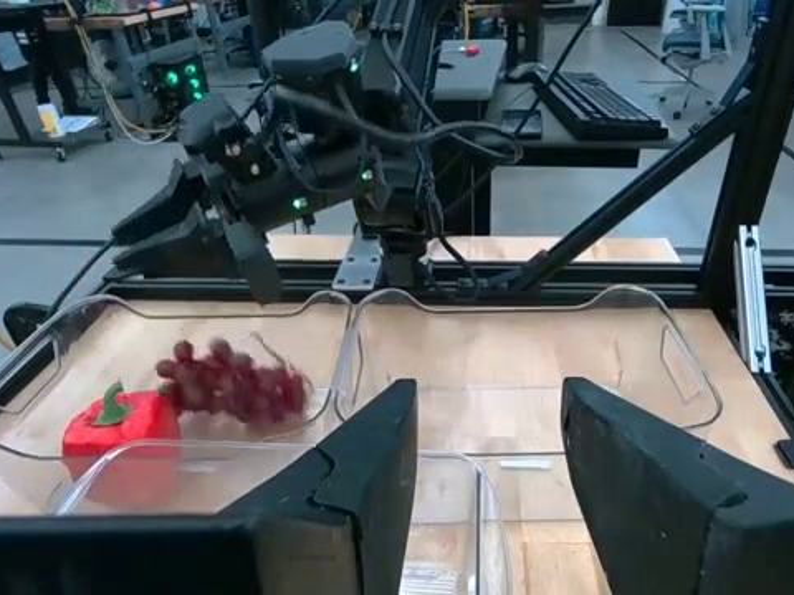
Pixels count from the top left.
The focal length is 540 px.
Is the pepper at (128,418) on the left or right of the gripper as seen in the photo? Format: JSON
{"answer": "left"}
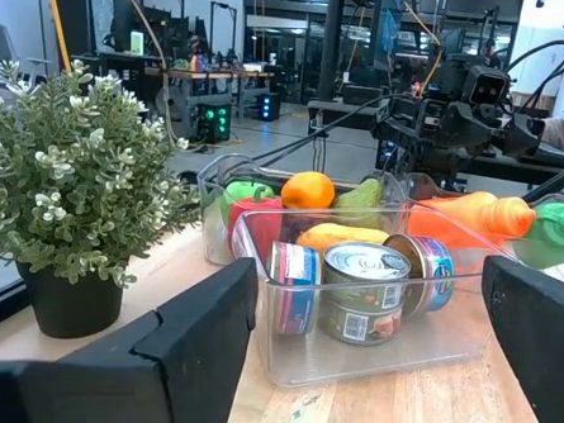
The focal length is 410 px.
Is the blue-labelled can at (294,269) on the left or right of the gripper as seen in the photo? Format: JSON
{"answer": "left"}
